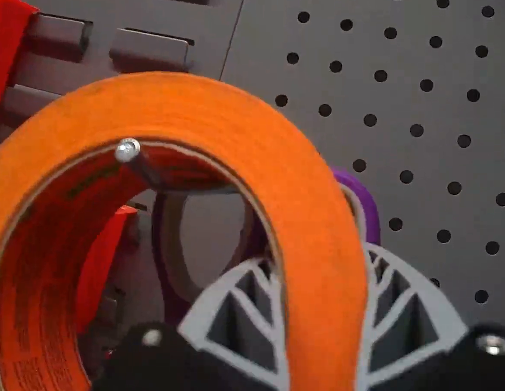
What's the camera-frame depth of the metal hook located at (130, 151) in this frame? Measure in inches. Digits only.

4.1

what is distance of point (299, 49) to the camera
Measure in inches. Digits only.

9.0

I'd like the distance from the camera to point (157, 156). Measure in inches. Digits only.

4.3

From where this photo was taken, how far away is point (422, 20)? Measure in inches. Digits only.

8.2

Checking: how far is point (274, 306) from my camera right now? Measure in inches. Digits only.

3.5

